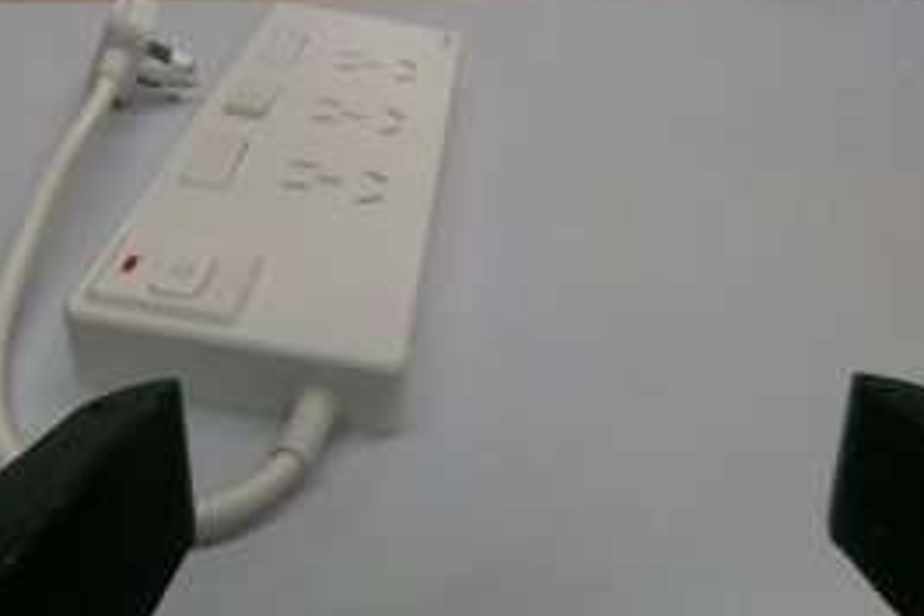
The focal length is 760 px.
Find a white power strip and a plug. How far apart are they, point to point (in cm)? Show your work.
White power strip: pixel (246, 292), depth: about 19.7 cm
Plug: pixel (127, 43), depth: about 28.0 cm
Gap in the image plane: about 12.0 cm
Depth gap = 28.0 - 19.7 = 8.3 cm
Distance = sqrt(gap in the image plane^2 + depth gap^2) = sqrt(12.0^2 + 8.3^2) = 14.6 cm
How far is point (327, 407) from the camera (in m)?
0.191
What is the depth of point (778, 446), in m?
0.220
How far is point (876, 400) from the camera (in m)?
0.089
